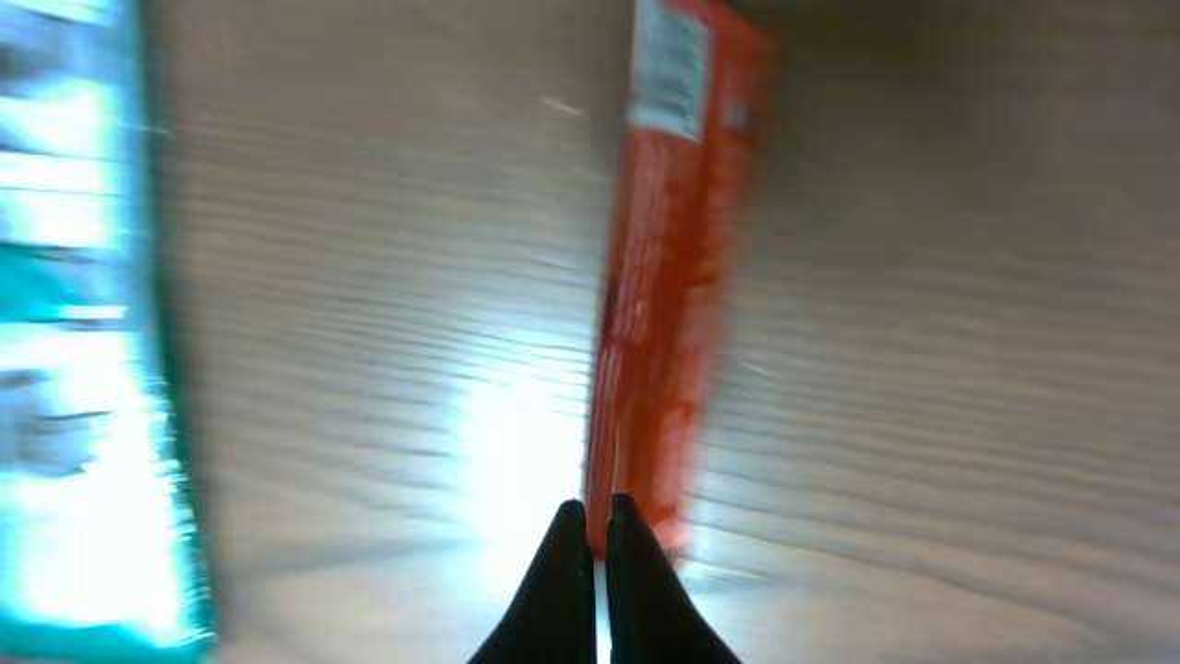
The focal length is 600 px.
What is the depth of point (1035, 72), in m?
0.135
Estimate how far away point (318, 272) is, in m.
0.169
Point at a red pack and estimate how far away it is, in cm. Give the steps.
Location: (697, 48)
Endpoints: (607, 272), (723, 285)
Apparent span = sqrt((723 - 607)^2 + (285 - 272)^2) = 117 px
Real span: about 3.0 cm
Distance = focal length * real span / apparent span = 600 * 3.0 / 117 = 15.4 cm
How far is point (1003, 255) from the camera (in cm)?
14.5
